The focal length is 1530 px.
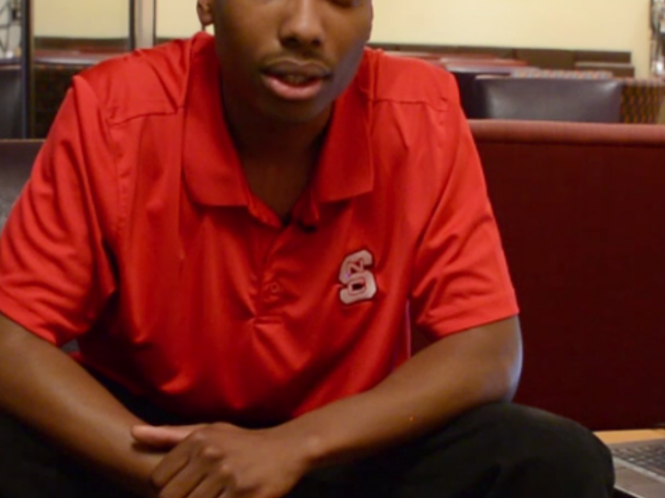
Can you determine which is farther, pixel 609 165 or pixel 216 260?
pixel 609 165

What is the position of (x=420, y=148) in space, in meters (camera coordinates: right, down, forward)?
(0.11, -0.12, 1.92)

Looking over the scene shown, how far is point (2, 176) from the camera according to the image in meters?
2.12

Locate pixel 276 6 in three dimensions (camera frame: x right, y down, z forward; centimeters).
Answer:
(-6, -27, 176)

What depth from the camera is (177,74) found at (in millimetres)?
1929

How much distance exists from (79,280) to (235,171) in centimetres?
23

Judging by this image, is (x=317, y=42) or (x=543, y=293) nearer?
(x=317, y=42)

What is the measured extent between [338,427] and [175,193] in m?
0.38

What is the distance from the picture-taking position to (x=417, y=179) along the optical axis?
74.6 inches

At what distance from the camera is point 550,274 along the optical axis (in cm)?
299

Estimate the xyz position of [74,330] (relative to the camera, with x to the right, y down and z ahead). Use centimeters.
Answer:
(-30, 10, 179)

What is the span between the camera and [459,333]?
70.8 inches

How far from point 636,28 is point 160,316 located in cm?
1410

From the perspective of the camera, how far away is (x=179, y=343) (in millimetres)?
1813

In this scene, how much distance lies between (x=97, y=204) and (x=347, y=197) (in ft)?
0.97

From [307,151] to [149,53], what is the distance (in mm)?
243

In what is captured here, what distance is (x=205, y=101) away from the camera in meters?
1.89

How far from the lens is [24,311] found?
174cm

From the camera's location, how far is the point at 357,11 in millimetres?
1791

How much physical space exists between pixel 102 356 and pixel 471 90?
170 inches

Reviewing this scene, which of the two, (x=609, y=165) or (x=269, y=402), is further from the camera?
(x=609, y=165)
